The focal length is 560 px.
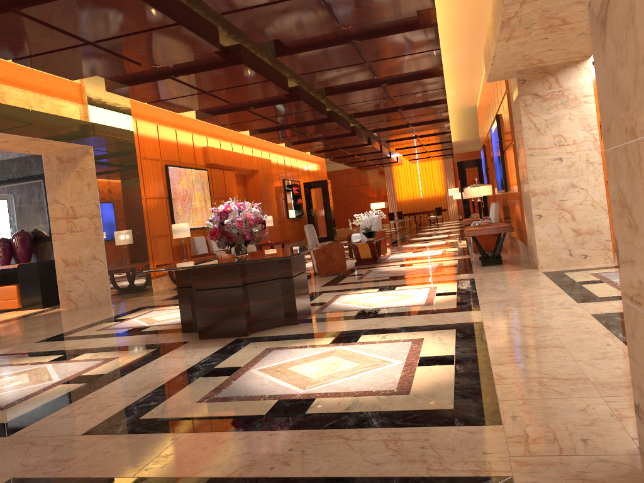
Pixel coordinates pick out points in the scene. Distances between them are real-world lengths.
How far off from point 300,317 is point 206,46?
346 centimetres

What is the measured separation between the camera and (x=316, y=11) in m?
6.03

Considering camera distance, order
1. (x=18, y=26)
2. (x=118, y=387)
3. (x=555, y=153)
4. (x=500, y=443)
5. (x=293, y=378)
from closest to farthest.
(x=500, y=443), (x=293, y=378), (x=118, y=387), (x=18, y=26), (x=555, y=153)

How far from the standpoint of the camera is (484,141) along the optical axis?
16.3 meters

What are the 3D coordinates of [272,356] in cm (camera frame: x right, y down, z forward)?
(-40, 110, 449)

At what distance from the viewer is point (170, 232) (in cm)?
1188

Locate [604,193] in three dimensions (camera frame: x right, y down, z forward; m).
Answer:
(3.75, -0.34, 7.39)

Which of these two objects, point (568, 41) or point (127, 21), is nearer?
point (127, 21)

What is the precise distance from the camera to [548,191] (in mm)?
7550

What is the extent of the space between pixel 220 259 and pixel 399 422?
11.7 ft

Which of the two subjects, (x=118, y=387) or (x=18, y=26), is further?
(x=18, y=26)

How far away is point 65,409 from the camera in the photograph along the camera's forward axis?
3691 mm

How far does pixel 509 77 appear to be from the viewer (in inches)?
315

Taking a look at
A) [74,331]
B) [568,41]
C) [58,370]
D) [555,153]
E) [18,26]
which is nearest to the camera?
[58,370]

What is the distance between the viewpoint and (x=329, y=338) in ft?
16.1

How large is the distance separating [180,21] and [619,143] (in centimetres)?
506

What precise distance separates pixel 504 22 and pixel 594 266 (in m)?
3.63

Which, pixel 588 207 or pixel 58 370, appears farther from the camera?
pixel 588 207

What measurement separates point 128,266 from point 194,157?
156 inches

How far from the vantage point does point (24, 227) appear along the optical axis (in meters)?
11.2

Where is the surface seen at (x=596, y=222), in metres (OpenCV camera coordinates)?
(3.66, 0.05, 7.42)

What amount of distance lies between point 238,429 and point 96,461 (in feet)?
2.30

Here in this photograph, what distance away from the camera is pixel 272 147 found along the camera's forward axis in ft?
63.5
